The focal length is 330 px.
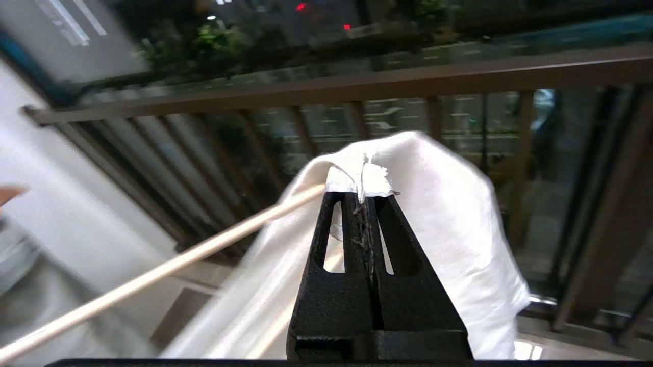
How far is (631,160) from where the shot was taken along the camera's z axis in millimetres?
461

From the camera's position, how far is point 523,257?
2.419 feet

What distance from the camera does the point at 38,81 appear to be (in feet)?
3.245

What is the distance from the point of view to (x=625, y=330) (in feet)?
2.339

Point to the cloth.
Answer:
(448, 229)
